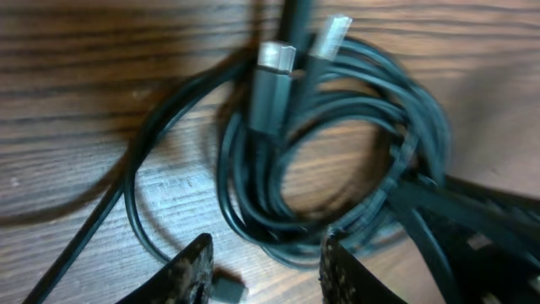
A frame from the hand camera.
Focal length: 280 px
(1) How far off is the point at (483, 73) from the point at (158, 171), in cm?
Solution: 18.1 centimetres
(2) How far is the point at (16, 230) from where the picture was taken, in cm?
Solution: 9.8 centimetres
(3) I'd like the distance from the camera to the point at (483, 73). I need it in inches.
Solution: 6.1 inches
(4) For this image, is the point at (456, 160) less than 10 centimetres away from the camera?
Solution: no
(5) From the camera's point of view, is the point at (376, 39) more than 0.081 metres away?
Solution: yes
